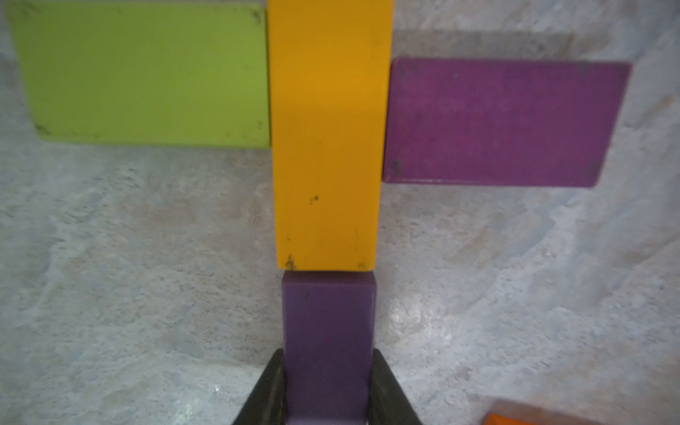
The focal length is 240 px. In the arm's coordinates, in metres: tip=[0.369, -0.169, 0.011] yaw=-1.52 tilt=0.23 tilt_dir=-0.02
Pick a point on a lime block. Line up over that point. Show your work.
Lime block: at (147, 73)
Going straight down, the gripper lands at: (330, 358)
Gap right in the image ~ -0.044 m
Gap up in the image ~ 0.091 m
Image right, in the arm's axes = (cos(yaw), sin(yaw)) = (cos(-1.52), sin(-1.52)) = (0.051, -0.999)
Image up, in the arm's axes = (-sin(yaw), cos(yaw)) = (0.999, 0.051)
Move = gap right * image right + gap up * image up = -0.044 * (0.051, -0.999) + 0.091 * (0.999, 0.051) = (0.089, 0.049) m
Target = tip + move = (0.369, -0.169) + (0.089, 0.049) = (0.458, -0.120) m
Distance to move = sqrt(0.089**2 + 0.049**2) = 0.102 m
Lined up before the move (within 0.02 m)? 0.102 >= 0.02, so no
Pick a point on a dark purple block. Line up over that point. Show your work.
Dark purple block: at (327, 323)
Going straight down, the gripper lands at: (330, 358)
Gap right in the image ~ -0.002 m
Gap up in the image ~ 0.026 m
Image right, in the arm's axes = (cos(yaw), sin(yaw)) = (cos(-1.52), sin(-1.52)) = (0.051, -0.999)
Image up, in the arm's axes = (-sin(yaw), cos(yaw)) = (0.999, 0.051)
Move = gap right * image right + gap up * image up = -0.002 * (0.051, -0.999) + 0.026 * (0.999, 0.051) = (0.026, 0.003) m
Target = tip + move = (0.369, -0.169) + (0.026, 0.003) = (0.395, -0.166) m
Distance to move = sqrt(0.026**2 + 0.003**2) = 0.026 m
Lined up before the move (within 0.02 m)? 0.026 >= 0.02, so no
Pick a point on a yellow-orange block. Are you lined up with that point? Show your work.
Yellow-orange block: at (325, 140)
Going straight down, the gripper lands at: (330, 358)
Gap right in the image ~ -0.002 m
Gap up in the image ~ 0.076 m
Image right, in the arm's axes = (cos(yaw), sin(yaw)) = (cos(-1.52), sin(-1.52)) = (0.051, -0.999)
Image up, in the arm's axes = (-sin(yaw), cos(yaw)) = (0.999, 0.051)
Move = gap right * image right + gap up * image up = -0.002 * (0.051, -0.999) + 0.076 * (0.999, 0.051) = (0.076, 0.006) m
Target = tip + move = (0.369, -0.169) + (0.076, 0.006) = (0.445, -0.163) m
Distance to move = sqrt(0.076**2 + 0.006**2) = 0.076 m
Lined up (within 0.02 m)? 0.076 >= 0.02, so no
